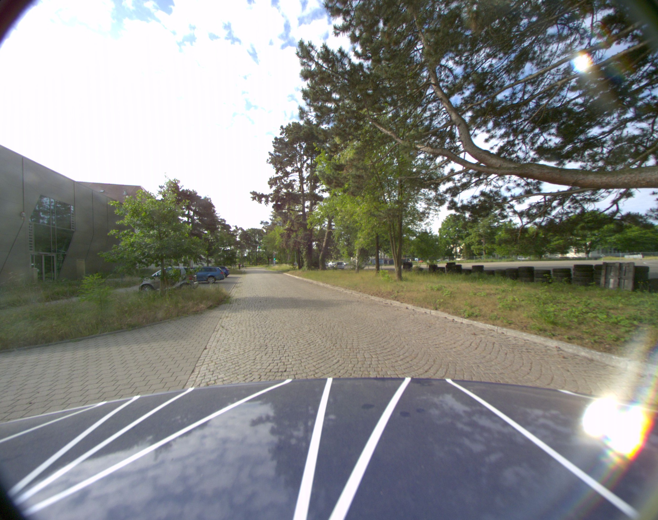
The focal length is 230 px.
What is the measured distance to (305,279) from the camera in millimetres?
21946

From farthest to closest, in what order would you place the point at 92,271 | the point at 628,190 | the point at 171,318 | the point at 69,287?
the point at 92,271 → the point at 69,287 → the point at 171,318 → the point at 628,190

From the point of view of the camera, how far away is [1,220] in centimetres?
1590

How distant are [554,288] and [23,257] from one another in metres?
33.1

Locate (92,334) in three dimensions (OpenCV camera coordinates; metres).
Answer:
(-5.70, 1.71, 5.52)

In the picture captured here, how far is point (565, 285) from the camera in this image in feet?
34.1

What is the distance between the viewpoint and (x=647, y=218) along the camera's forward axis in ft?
26.3

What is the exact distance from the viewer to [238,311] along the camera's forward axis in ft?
27.6

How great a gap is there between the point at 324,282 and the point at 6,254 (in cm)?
2236

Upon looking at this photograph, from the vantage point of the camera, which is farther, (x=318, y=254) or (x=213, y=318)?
(x=318, y=254)

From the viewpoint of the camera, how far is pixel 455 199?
36.6ft

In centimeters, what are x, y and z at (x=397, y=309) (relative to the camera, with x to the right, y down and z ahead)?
(238, 168, 821)

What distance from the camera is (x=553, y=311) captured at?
6.05m

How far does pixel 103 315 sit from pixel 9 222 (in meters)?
20.2

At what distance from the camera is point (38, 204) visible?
1870cm

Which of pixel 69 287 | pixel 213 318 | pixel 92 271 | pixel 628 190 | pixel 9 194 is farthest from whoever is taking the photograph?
pixel 92 271

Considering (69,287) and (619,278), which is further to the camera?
(69,287)

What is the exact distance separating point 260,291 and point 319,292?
161 inches

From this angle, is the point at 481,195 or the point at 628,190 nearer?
the point at 628,190

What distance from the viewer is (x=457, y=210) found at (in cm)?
1136

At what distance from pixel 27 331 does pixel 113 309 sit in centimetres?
183

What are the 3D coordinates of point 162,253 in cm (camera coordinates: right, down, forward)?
(-674, -37, 929)

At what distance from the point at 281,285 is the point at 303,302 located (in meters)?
7.97
